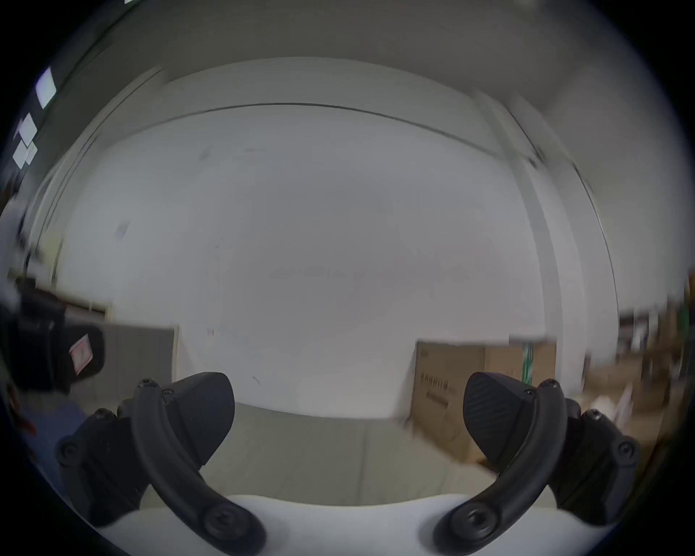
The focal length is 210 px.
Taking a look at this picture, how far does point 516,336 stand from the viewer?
4.051 ft

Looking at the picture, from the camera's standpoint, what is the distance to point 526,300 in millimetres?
1314

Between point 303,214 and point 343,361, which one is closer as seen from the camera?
point 343,361

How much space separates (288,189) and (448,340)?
4.921ft

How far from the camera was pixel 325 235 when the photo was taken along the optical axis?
1.289 meters

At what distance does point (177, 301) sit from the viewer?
108.1 centimetres

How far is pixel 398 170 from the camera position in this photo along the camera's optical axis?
1486mm

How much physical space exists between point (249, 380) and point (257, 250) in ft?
2.617

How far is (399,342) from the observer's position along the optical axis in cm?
116.4

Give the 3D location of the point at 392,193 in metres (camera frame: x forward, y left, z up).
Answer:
(1.420, -0.337, 0.631)

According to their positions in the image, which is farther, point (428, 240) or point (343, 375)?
point (428, 240)

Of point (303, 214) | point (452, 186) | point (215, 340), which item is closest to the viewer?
point (215, 340)

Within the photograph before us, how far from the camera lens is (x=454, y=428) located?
2.166 feet

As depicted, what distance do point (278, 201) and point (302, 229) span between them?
0.960 ft

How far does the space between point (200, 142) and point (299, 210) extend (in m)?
1.490

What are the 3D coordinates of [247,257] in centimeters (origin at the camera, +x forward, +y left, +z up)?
(120.3, 63.6, 13.2)

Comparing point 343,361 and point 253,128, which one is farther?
point 253,128

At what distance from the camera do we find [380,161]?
4.908ft

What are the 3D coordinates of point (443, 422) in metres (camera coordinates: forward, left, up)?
(0.742, -0.452, -0.674)

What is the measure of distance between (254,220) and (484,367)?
1.490 meters

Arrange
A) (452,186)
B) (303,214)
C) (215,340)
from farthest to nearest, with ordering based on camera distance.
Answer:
(452,186)
(303,214)
(215,340)

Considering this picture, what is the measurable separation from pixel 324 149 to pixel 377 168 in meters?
0.470

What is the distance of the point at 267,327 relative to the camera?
1.118 m
